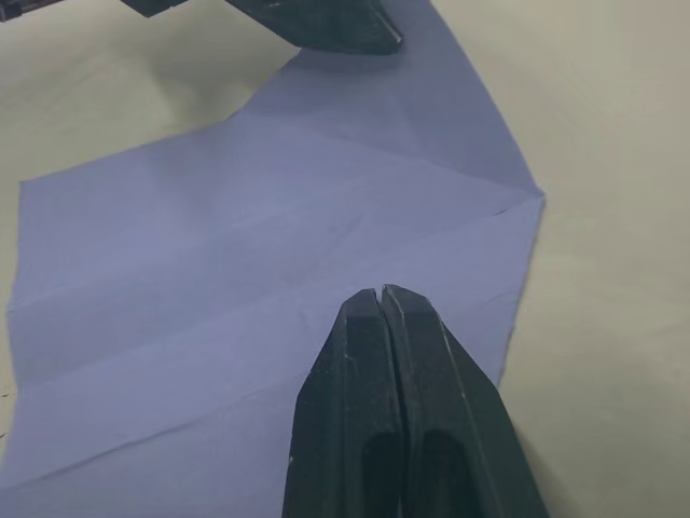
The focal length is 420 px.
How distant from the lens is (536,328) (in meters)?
0.09

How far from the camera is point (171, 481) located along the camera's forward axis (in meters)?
0.09

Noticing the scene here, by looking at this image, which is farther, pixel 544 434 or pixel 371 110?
pixel 371 110

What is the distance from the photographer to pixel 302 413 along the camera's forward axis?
64 millimetres

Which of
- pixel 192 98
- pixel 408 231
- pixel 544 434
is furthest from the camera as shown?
pixel 192 98

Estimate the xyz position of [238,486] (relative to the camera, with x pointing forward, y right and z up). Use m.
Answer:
(0.083, -0.021, -0.045)

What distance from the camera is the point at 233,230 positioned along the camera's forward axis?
121mm

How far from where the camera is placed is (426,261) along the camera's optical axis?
109 millimetres

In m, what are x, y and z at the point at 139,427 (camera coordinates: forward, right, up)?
(0.093, -0.046, -0.038)

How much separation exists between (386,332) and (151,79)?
16.7cm

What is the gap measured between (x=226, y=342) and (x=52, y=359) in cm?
4.5

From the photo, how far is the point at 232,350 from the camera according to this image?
10.0cm

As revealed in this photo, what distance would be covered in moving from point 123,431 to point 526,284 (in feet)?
0.32

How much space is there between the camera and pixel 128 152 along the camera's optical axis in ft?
0.51

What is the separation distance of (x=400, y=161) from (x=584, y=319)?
66mm

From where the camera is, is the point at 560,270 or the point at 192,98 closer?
the point at 560,270

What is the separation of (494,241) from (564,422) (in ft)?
0.15

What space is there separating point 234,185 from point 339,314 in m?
0.07

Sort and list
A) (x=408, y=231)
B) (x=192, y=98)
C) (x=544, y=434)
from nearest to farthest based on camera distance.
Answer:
1. (x=544, y=434)
2. (x=408, y=231)
3. (x=192, y=98)

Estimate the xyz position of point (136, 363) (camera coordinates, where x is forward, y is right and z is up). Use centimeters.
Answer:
(10.0, -5.0, -2.6)

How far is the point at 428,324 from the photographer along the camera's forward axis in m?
0.07

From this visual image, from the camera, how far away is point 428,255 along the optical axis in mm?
110
